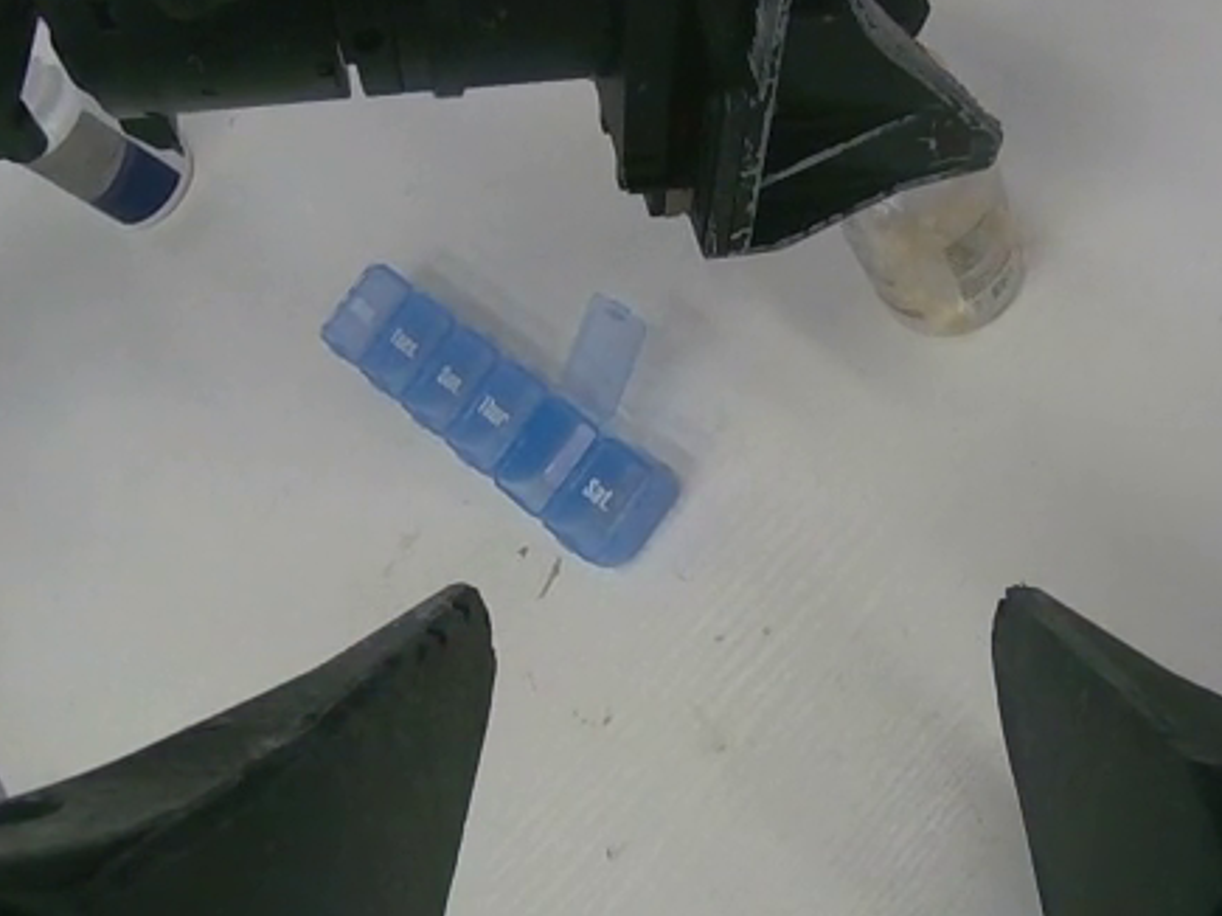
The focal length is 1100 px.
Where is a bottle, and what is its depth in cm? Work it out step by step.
Location: (939, 248)
Endpoints: (872, 281), (1017, 237)
Apparent size = √((1017 - 872)² + (281 - 237)²) = 152 px
Actual size ≈ 4.7 cm
Distance = focal length · actual size / apparent size = 1100 · 4.7 / 152 = 34.0 cm
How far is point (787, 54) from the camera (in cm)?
23.8
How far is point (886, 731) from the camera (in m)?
0.33
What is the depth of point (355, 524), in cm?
43.4
